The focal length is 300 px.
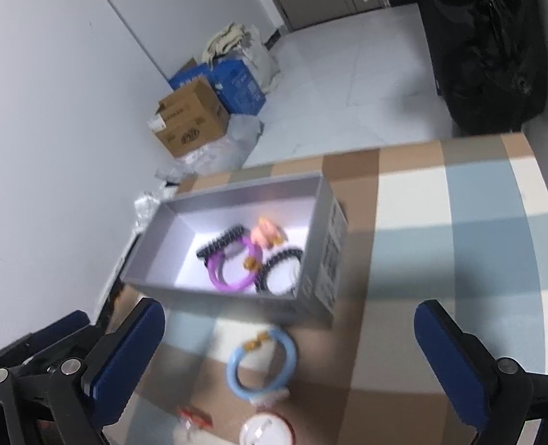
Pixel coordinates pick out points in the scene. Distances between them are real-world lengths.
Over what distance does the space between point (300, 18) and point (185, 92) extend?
1.56 meters

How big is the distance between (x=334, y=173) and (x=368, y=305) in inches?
5.72

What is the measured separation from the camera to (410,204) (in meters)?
0.23

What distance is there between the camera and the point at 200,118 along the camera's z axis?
1.07 meters

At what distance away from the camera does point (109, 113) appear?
992mm

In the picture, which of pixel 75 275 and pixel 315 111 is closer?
pixel 75 275

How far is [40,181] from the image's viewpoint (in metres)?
0.78

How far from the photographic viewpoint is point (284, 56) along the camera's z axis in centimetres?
179.4

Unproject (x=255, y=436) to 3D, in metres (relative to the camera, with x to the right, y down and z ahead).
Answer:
(-0.015, 0.146, 0.167)

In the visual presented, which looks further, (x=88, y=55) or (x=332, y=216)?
(x=88, y=55)

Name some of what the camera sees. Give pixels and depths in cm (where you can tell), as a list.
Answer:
- round white badge (266, 435): 16.5 cm
- checked tablecloth (453, 266): 17.9 cm
- grey box (321, 261): 18.9 cm
- purple bangle (234, 271)
- light blue bangle (261, 363)

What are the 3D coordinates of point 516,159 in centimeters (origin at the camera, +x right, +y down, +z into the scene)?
(20.8, -5.3, 19.1)

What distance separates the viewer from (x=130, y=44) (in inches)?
40.72

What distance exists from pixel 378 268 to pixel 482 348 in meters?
0.14

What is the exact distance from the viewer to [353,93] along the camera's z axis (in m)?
1.13

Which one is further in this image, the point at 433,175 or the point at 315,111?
the point at 315,111

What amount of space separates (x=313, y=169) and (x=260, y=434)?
25.4cm

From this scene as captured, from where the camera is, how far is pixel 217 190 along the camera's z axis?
25.9 centimetres
